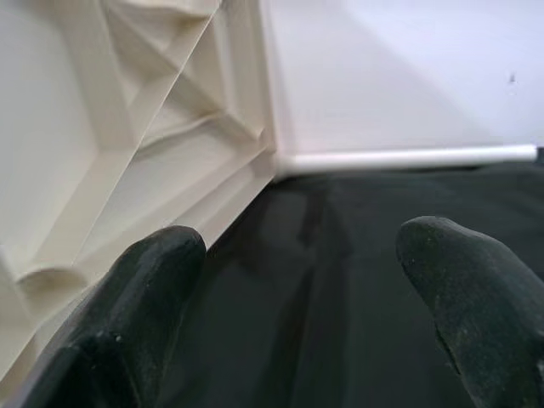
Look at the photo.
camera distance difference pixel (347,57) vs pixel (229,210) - 96 millimeters
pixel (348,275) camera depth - 263 millimeters
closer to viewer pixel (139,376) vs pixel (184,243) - pixel (139,376)
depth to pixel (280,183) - 548 millimeters
